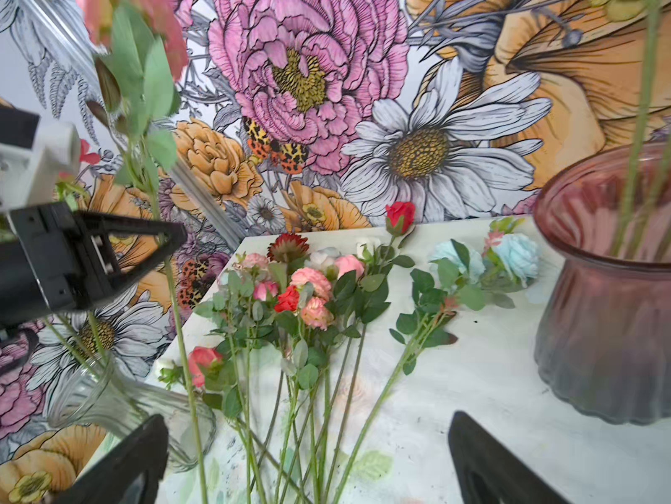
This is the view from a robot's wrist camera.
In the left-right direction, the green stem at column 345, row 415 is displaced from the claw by 5.2 cm right.
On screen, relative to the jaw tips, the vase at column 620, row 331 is higher.
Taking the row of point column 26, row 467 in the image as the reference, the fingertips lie above it.
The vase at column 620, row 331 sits 19.5 cm from the camera.
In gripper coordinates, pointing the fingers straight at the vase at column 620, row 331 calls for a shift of 21.7 cm right and 3.9 cm down.
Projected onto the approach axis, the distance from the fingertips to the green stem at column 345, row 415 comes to 19.9 cm.
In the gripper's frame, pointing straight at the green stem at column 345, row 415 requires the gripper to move down.
